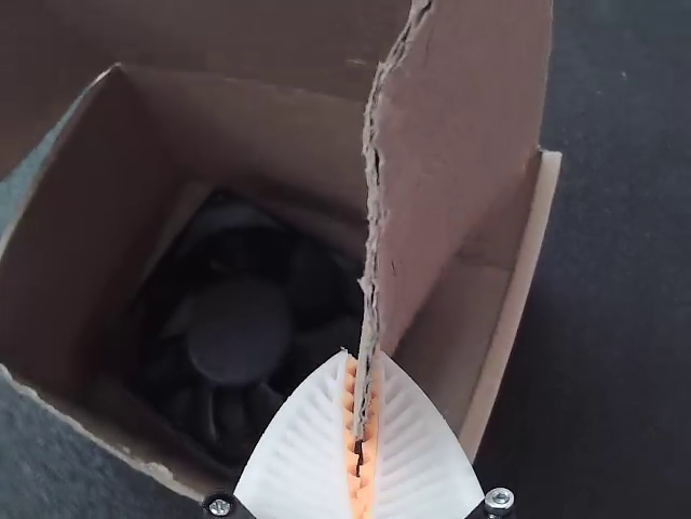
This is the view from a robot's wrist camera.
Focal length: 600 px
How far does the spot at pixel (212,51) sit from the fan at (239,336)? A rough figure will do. Approximately 0.11 m.
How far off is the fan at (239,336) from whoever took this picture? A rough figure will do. About 0.24 m.
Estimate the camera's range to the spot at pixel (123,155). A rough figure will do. The spot at pixel (123,155) sits about 0.23 m away.
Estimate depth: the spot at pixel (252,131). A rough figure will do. Looks like 0.22 m.
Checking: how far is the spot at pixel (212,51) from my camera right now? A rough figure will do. Approximately 0.18 m.
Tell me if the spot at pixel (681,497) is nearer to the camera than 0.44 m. Yes
